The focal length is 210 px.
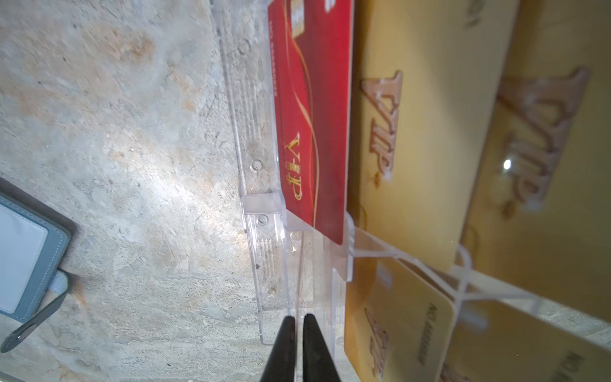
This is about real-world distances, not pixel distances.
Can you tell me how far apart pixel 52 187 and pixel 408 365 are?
0.228m

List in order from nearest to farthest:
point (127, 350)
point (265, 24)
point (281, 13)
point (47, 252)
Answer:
1. point (281, 13)
2. point (265, 24)
3. point (47, 252)
4. point (127, 350)

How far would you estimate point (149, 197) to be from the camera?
0.149m

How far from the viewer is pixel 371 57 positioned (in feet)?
0.213

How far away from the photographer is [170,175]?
0.473 ft

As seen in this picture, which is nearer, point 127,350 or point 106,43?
point 106,43

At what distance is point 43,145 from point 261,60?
0.479 feet

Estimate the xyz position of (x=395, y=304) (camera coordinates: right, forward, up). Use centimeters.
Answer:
(3.8, 8.2, -3.5)

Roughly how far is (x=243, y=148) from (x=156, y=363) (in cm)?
21.6

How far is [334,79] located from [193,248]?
0.149 metres

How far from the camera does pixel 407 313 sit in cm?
7.7

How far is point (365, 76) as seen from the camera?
6.8cm

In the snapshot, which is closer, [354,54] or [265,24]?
[354,54]

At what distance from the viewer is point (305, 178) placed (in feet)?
0.308

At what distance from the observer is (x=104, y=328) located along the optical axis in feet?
0.628

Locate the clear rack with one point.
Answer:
(258,185)

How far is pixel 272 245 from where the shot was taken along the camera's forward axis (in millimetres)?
164

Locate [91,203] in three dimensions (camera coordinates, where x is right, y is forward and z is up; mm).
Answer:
(-142, 150, 2)
